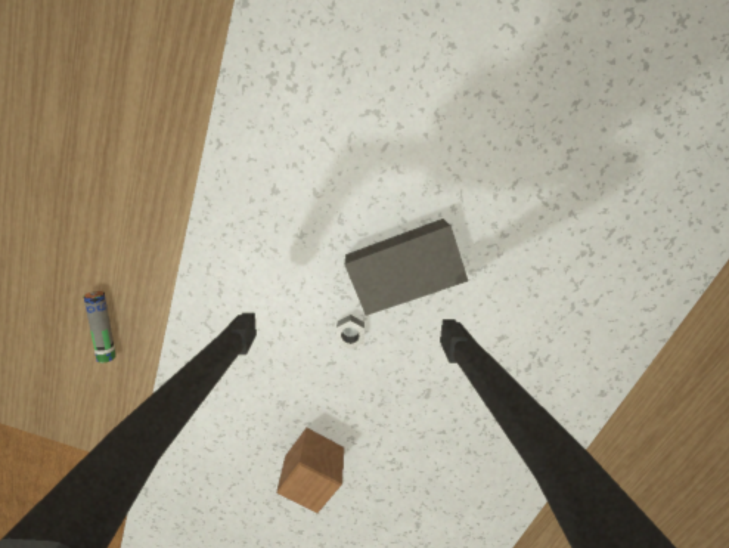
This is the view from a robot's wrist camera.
Comparing how far the block at column 406, row 266 and the nut at column 347, row 338 are from the camera, the nearer is the block.
Comparing how far the battery at column 99, row 327 and the point at column 111, row 53 are from the camera, the nearer is the point at column 111, row 53.
Comparing how far the point at column 501, row 115 and the point at column 694, row 474 are from the camera, the nearer is the point at column 501, row 115.
The point at column 425, row 217 sits 7.6in from the camera.
Along the camera's viewing axis, the point at column 219, row 135 is 6.9in out.
The camera sees the point at column 424, row 9 at a depth of 6.3in.
The image puts the point at column 338, row 263 at a depth of 7.9in.
